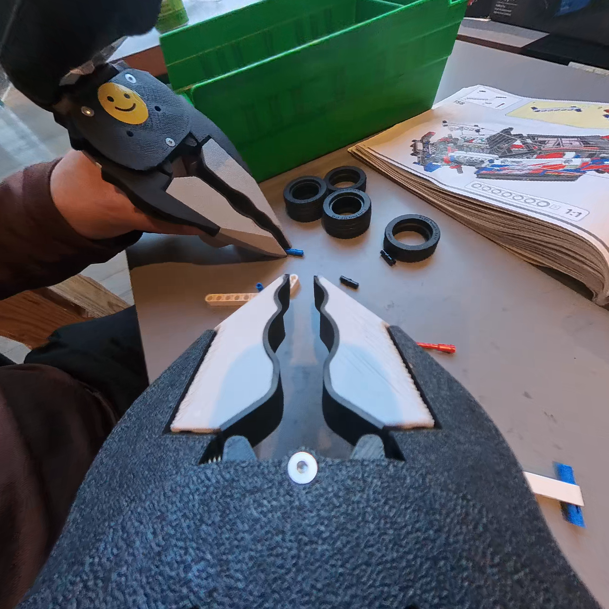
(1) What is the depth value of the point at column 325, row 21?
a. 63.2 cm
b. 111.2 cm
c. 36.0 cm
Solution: c.
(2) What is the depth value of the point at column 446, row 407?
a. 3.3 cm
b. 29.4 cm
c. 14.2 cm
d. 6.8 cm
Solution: d.
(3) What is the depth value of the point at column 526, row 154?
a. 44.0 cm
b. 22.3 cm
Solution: b.
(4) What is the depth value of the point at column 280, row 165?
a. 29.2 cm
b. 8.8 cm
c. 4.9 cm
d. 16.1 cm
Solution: a.
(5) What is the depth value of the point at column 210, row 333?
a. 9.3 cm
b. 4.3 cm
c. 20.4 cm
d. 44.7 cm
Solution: a.
